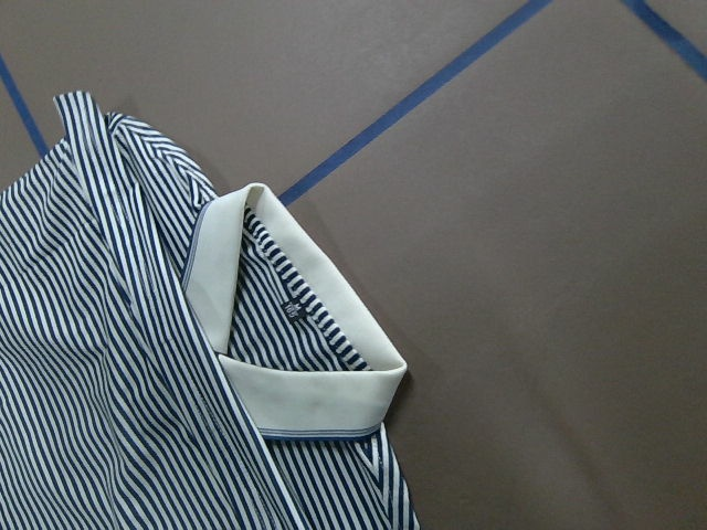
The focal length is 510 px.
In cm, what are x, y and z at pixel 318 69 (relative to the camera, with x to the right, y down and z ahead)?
(-2.5, -13.5, 35.5)

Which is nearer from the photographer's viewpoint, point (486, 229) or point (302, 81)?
point (486, 229)

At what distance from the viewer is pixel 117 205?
0.357m

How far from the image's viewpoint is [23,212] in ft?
1.269

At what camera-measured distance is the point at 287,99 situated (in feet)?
1.173

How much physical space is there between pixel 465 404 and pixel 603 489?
8.2 cm

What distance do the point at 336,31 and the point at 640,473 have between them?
1.081ft

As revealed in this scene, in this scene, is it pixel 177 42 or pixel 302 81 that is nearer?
pixel 302 81

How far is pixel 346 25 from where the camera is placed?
0.355m

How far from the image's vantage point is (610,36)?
308 millimetres

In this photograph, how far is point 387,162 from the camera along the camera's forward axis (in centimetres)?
33.1

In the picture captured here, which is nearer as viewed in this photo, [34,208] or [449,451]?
[449,451]

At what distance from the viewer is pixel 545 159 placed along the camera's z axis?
306mm

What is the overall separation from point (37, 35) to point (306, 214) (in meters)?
0.300

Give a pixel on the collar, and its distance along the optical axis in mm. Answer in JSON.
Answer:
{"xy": [320, 392], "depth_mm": 308}

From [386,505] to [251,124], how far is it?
26.4 cm

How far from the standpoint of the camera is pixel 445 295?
0.307 m

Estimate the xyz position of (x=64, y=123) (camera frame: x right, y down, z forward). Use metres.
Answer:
(-0.216, -0.104, 0.379)
